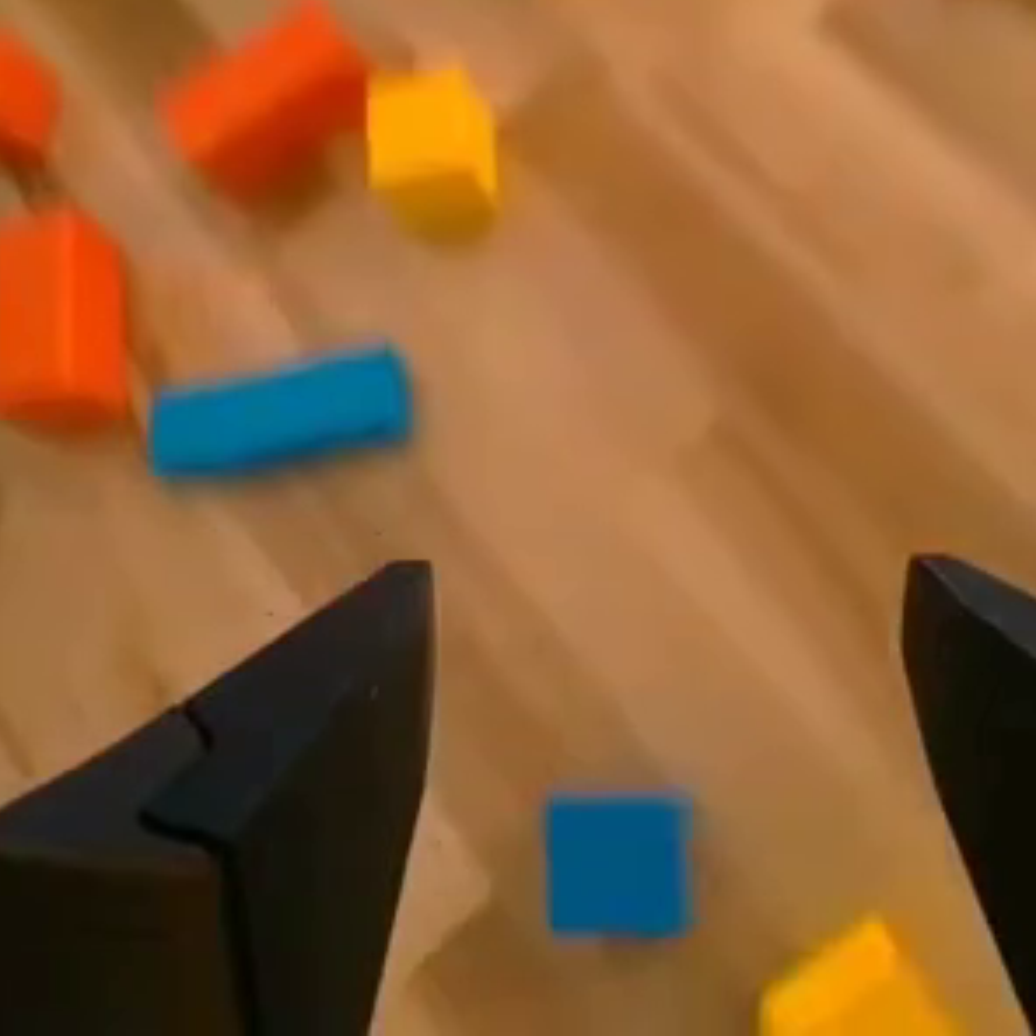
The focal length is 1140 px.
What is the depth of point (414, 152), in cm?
32.2
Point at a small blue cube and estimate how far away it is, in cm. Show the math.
Position in the image: (617, 876)
Edges: (547, 866), (687, 866)
Size in the image = 687 - 547 = 140 px
Actual size ~ 3.2 cm
Depth = focal length * actual size / size in the image = 1140 * 3.2 / 140 = 26.1 cm
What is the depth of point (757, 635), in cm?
29.2
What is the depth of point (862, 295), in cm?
31.2
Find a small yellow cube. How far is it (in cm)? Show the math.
Position in the image: (432, 131)
Edges: (428, 72), (436, 237)
Size in the image = sqrt((436 - 428)**2 + (237 - 72)**2) = 165 px
Actual size ~ 4.9 cm
Depth = focal length * actual size / size in the image = 1140 * 4.9 / 165 = 33.9 cm
